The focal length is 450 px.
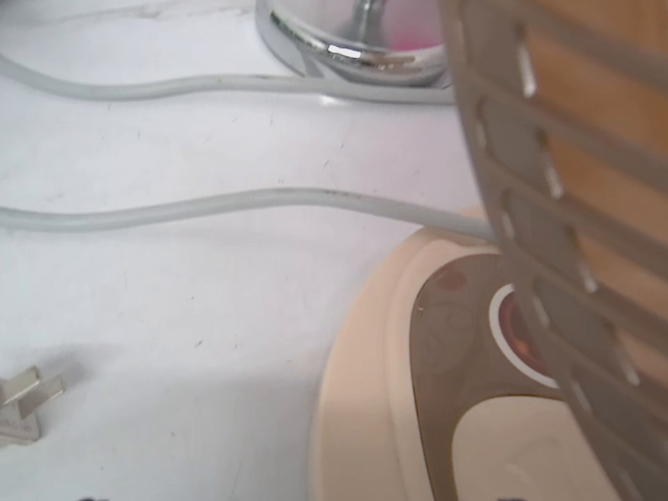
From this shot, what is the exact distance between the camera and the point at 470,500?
0.506 ft

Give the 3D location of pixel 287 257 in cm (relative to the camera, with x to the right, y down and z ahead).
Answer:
(-2.2, 0.3, 20.1)

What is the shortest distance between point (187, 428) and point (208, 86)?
6.96 inches

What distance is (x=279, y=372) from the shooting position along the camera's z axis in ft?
0.56

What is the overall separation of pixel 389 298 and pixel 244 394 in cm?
7.2

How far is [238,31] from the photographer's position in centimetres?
28.5

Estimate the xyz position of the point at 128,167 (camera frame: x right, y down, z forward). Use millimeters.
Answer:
(-102, -38, 216)

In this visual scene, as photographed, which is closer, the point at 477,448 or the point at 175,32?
the point at 477,448

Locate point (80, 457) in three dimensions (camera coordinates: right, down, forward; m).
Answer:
(-0.088, 0.067, 0.146)

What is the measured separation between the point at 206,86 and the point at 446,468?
21.6 centimetres

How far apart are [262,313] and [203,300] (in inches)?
1.00

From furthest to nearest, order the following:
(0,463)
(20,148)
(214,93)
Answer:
(214,93)
(20,148)
(0,463)

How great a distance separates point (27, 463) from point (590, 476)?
7.80 inches

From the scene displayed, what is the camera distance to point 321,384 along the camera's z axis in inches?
6.70

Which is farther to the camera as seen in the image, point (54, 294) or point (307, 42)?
point (307, 42)

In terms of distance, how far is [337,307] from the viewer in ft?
0.62

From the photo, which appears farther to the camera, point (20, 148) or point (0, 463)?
point (20, 148)

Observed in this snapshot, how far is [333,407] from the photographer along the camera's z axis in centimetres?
16.4

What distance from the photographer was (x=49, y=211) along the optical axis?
0.646 ft

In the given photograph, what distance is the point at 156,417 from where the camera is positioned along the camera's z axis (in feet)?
0.51

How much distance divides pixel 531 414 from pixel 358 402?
0.07 meters

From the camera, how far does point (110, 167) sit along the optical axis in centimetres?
21.5

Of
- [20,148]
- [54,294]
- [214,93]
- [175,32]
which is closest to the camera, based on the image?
[54,294]
